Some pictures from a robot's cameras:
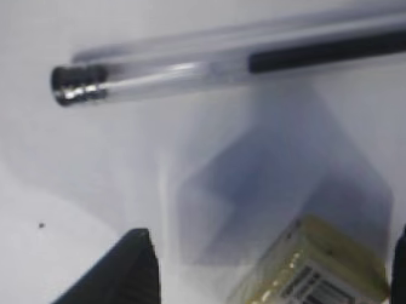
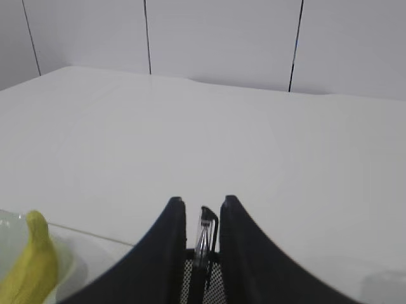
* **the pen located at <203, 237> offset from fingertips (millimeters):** 3 right, 76 down and 67 forward
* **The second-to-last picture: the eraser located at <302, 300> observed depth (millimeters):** 119
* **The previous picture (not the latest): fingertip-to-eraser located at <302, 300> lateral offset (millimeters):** 6 right
